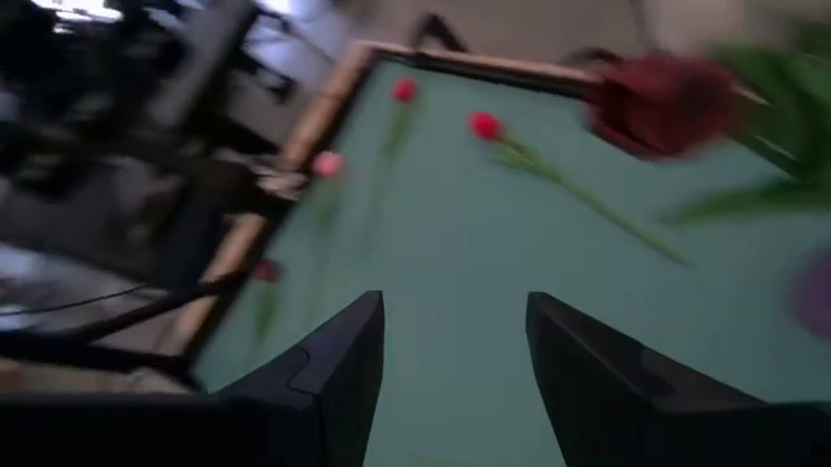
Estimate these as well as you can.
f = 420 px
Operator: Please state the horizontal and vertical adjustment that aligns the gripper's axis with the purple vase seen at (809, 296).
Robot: 11.5 in right, 4.0 in down.
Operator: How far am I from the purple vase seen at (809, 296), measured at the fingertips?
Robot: About 14.4 in.
